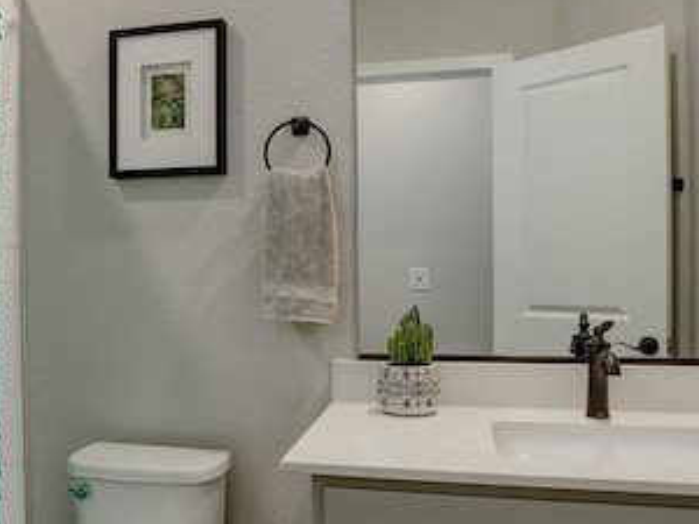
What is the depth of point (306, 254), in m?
1.733
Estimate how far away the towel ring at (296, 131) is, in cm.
179.9
